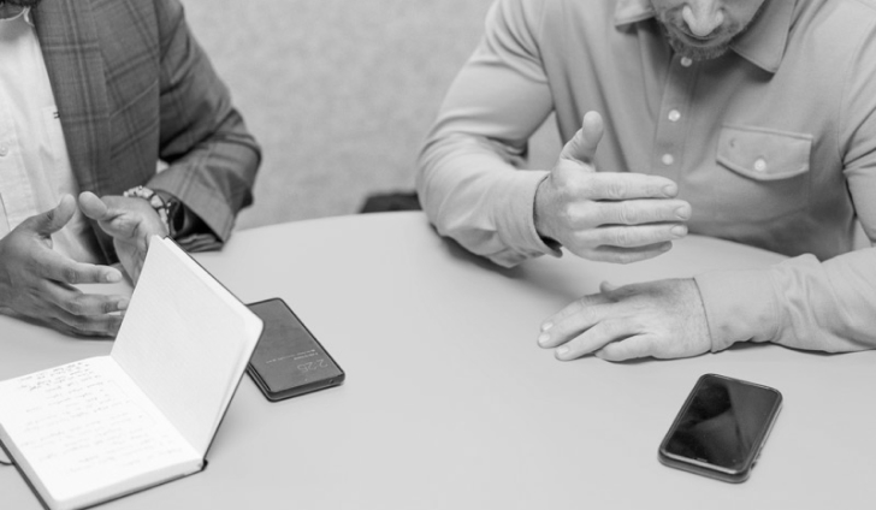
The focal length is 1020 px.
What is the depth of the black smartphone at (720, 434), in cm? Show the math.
Opposite edges: (743, 380), (698, 474)
True size across the view ≈ 9.8 cm
Apparent size = √((743 − 698)² + (474 − 380)²) = 104 px
Depth = focal length × true size ÷ apparent size = 1020 × 9.8 ÷ 104 = 96.1 cm
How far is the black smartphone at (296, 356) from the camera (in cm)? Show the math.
Opposite edges: (248, 304), (321, 390)
True size across the view ≈ 11.7 cm
Apparent size = √((321 − 248)² + (390 − 304)²) = 113 px
Depth = focal length × true size ÷ apparent size = 1020 × 11.7 ÷ 113 = 105.6 cm
